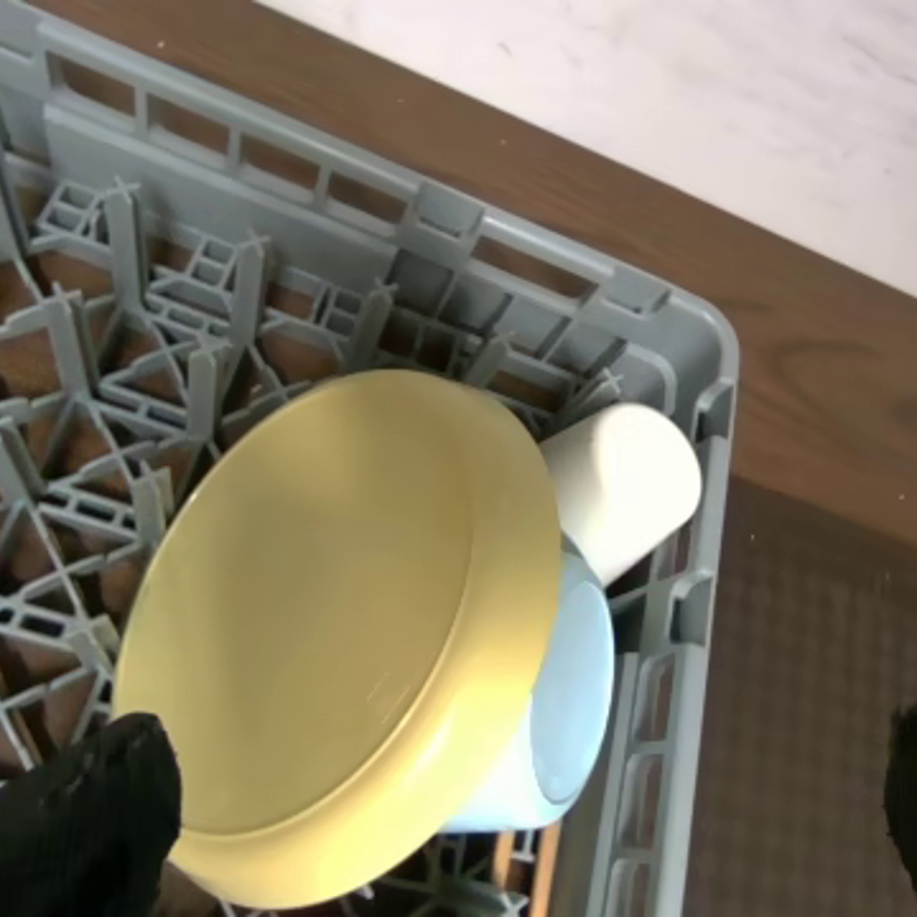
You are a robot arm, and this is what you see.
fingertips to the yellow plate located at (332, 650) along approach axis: 12.2 cm
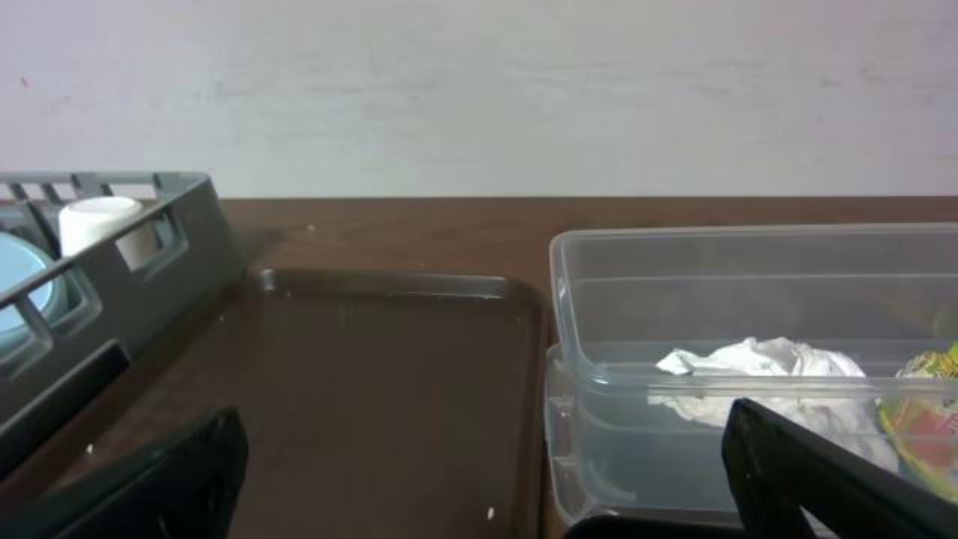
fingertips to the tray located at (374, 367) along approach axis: 22.0 cm
